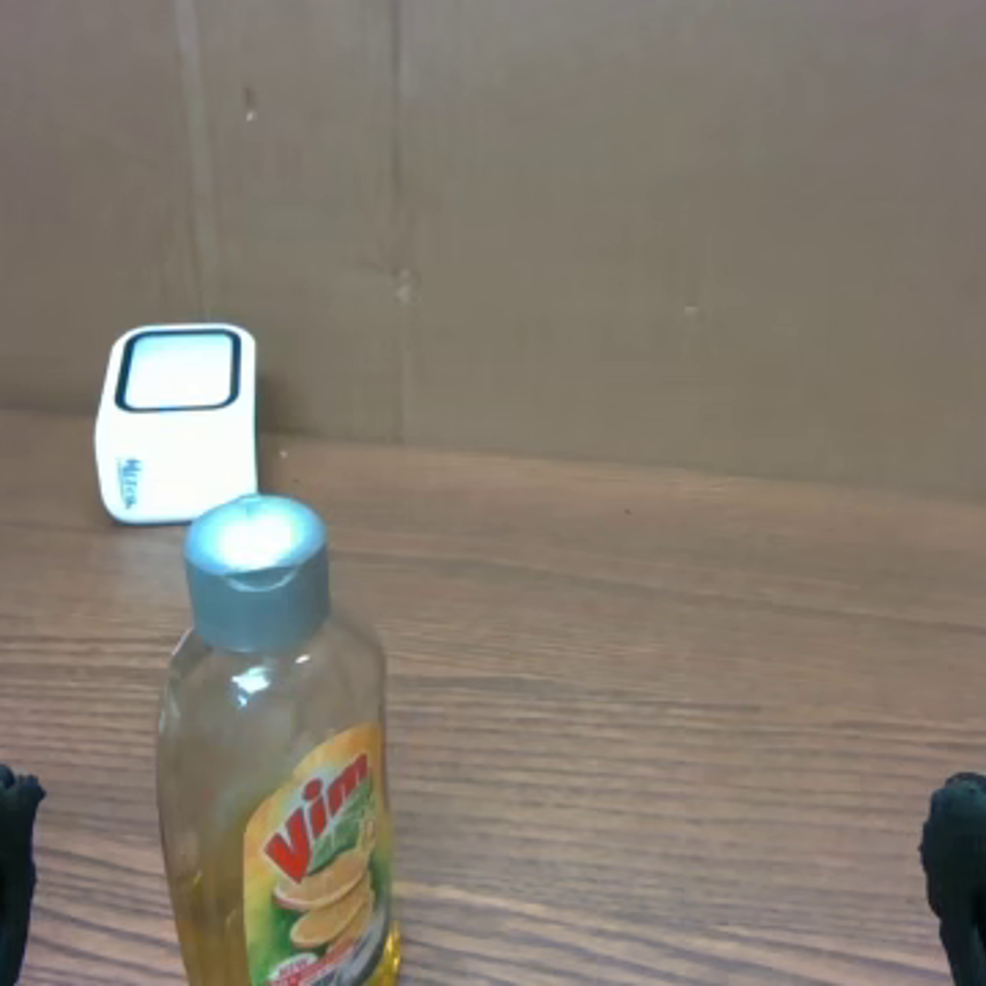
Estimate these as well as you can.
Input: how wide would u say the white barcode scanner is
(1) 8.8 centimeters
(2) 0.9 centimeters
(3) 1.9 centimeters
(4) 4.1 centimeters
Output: (1) 8.8 centimeters
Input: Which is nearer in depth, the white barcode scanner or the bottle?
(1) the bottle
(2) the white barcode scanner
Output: (1) the bottle
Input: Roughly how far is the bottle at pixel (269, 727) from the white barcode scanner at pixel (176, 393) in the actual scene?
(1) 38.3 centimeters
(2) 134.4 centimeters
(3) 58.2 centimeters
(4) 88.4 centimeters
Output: (1) 38.3 centimeters
